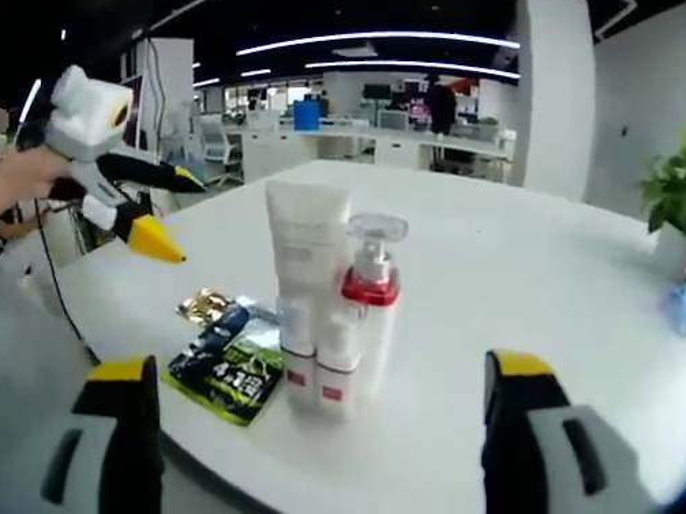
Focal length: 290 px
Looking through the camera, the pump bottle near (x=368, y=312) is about 18 cm away.
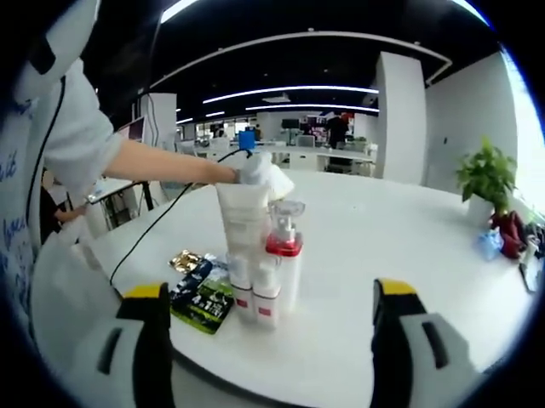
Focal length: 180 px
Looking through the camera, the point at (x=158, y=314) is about 6 cm away.
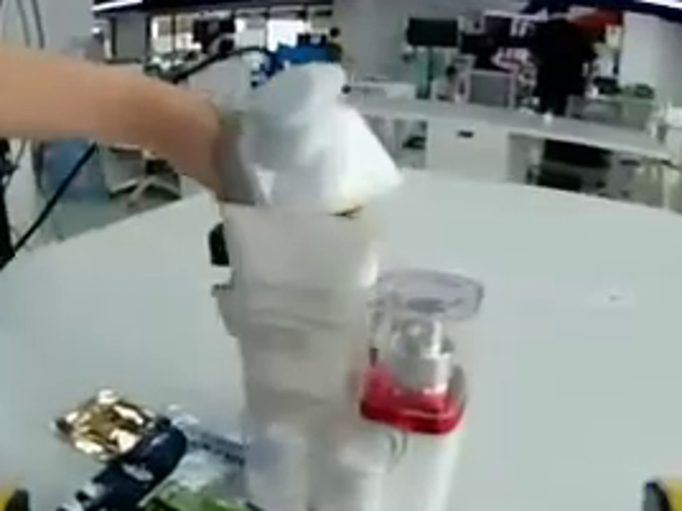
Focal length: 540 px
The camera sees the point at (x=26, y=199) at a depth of 190 cm.
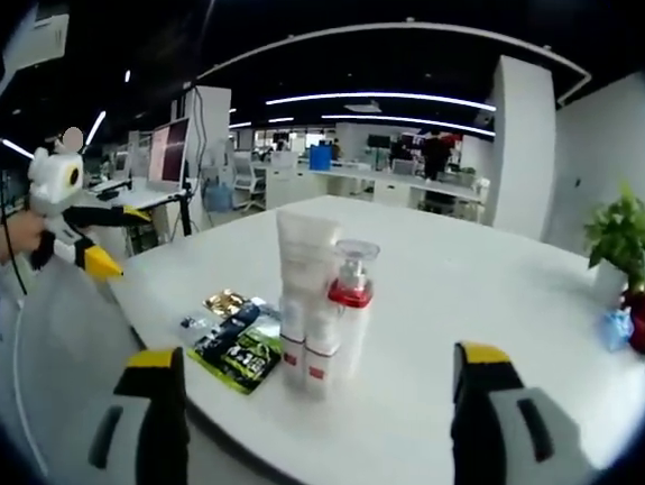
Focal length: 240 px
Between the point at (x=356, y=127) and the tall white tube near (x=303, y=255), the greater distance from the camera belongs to the point at (x=356, y=127).
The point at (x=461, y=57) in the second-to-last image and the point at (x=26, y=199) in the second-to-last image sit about 414 cm from each other.
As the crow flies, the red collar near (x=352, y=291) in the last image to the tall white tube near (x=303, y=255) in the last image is 5 cm.
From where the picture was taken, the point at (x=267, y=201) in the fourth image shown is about 324 cm away.
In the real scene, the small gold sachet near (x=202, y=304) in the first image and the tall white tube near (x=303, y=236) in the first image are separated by 24 cm, point to point.
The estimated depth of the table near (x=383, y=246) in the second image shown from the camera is 36 cm.
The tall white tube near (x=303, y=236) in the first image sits 19 cm from the camera.
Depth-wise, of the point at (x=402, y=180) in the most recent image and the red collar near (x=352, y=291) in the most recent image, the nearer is the red collar near (x=352, y=291) in the most recent image.
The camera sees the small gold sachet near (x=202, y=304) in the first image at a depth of 35 cm.
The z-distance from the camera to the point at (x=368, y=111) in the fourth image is 462 cm.
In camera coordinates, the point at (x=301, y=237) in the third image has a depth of 19 cm.
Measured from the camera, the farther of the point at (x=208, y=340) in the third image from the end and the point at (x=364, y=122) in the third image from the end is the point at (x=364, y=122) in the third image from the end.
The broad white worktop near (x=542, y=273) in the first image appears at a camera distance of 42 cm.
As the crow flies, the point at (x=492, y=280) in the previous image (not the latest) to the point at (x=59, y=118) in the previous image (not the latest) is 50 cm.
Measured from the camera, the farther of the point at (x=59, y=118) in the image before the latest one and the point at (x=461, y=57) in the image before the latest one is the point at (x=461, y=57) in the image before the latest one.
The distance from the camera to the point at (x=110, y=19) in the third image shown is 483 cm.
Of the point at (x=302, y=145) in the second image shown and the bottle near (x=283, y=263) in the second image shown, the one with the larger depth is the point at (x=302, y=145) in the second image shown.
